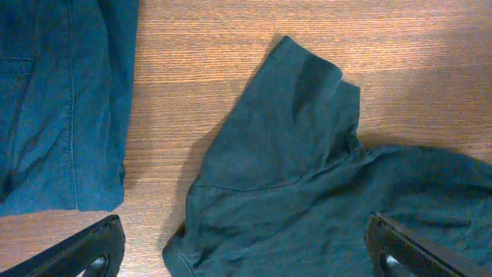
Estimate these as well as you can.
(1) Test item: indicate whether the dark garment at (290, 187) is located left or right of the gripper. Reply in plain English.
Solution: Compared with the jaws, the dark garment at (290, 187) is off to the right.
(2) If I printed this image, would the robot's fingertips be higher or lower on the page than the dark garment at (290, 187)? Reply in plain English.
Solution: The robot's fingertips are lower in the image.
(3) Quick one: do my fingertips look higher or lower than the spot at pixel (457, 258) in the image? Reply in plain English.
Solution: The fingertips are higher in the image.
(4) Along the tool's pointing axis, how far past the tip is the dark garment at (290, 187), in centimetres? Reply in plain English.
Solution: Measured along the approach axis, the fingertips are short of the dark garment at (290, 187) by 14.8 centimetres.
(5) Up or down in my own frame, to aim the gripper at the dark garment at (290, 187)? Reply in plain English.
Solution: In the gripper's frame, pointing straight at the dark garment at (290, 187) requires the gripper to move down.
